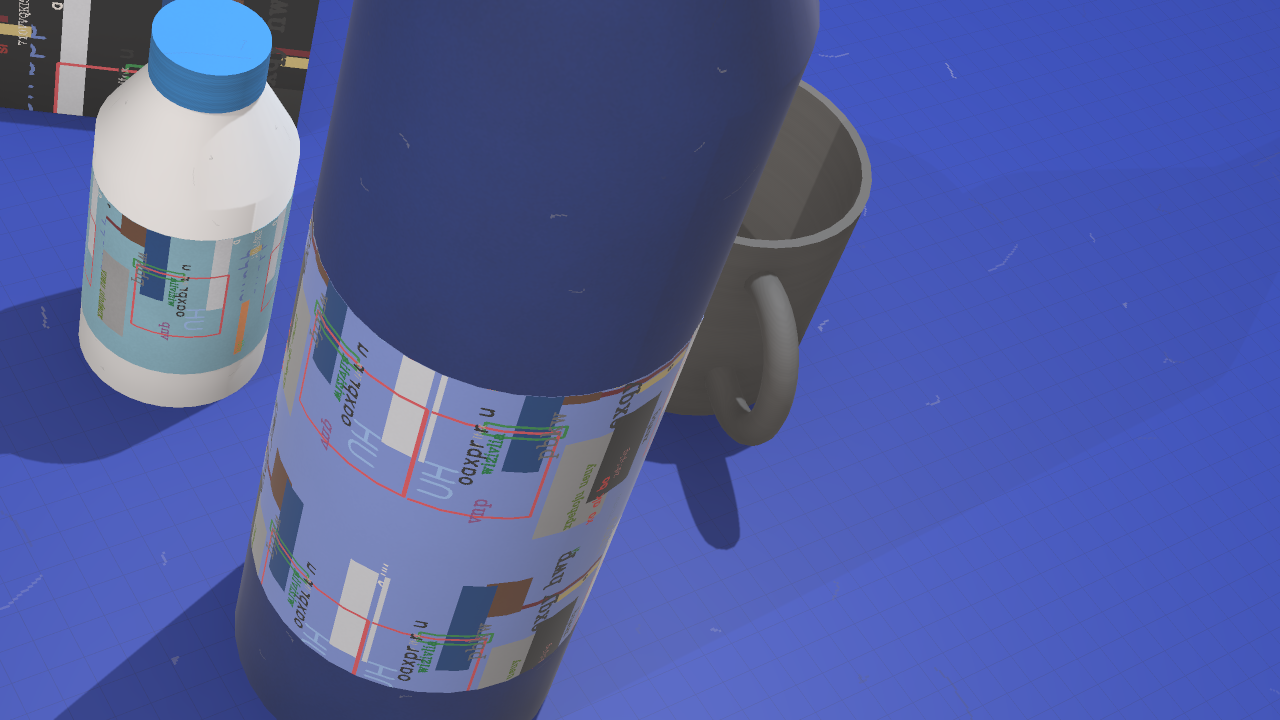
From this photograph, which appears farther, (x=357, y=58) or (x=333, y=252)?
(x=333, y=252)

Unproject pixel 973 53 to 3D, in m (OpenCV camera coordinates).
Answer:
(0.128, -0.118, 0.800)

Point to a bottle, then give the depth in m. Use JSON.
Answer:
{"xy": [188, 211], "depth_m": 0.536}

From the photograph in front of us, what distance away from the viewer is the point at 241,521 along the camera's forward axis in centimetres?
57.5

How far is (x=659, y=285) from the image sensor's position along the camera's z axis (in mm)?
410

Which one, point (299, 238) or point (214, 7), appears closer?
point (214, 7)

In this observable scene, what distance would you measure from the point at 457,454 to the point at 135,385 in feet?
0.600

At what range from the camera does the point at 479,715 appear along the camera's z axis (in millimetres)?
524

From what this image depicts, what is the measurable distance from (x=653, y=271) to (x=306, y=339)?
0.292ft

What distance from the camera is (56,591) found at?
21.51 inches

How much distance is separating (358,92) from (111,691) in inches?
8.15

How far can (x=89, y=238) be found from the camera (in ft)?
1.859

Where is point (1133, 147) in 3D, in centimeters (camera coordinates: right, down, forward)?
(18.6, -8.0, 78.7)

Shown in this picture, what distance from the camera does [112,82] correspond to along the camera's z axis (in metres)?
0.650

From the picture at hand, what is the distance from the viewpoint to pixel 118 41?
0.638 m

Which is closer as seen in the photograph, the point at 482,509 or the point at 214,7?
the point at 482,509

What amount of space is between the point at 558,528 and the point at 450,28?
0.139 m

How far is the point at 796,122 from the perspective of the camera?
64.7cm
